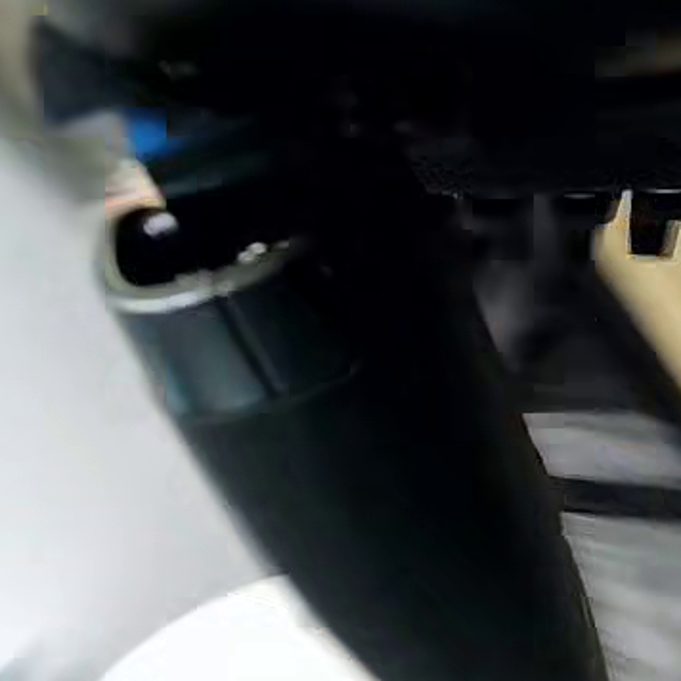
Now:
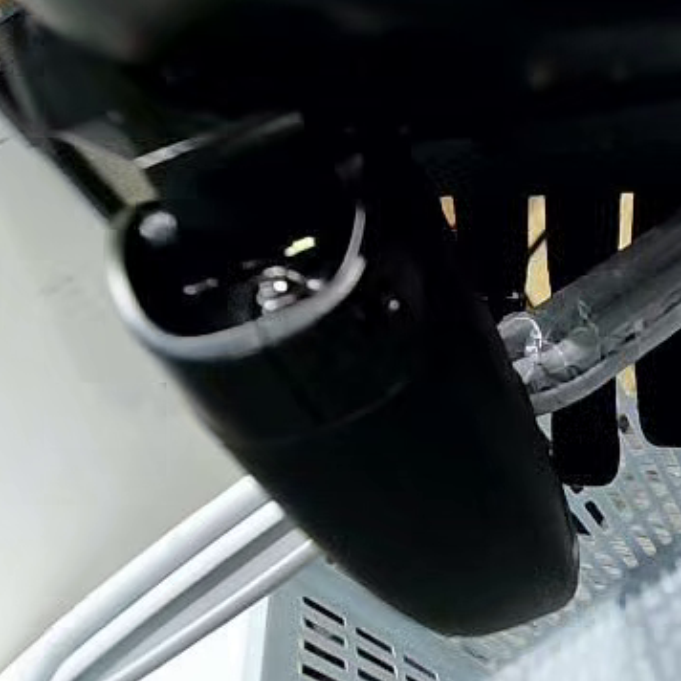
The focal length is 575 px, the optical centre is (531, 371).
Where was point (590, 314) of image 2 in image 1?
moved
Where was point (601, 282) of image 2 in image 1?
moved
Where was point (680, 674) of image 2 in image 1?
out of view
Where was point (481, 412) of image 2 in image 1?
on the gripper
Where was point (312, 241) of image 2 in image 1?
moved
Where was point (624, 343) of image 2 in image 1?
moved
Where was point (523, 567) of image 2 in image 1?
on the gripper
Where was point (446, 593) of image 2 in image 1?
on the gripper
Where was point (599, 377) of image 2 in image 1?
moved
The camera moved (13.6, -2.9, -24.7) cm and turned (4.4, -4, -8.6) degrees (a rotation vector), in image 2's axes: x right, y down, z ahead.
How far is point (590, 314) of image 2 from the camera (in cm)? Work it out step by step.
Match in image 1: it moved, so can't triangulate
Depth by eye ≈ 9.8 cm
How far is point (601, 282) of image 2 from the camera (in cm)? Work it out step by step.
Match in image 1: it moved, so can't triangulate
Depth by eye ≈ 9.8 cm
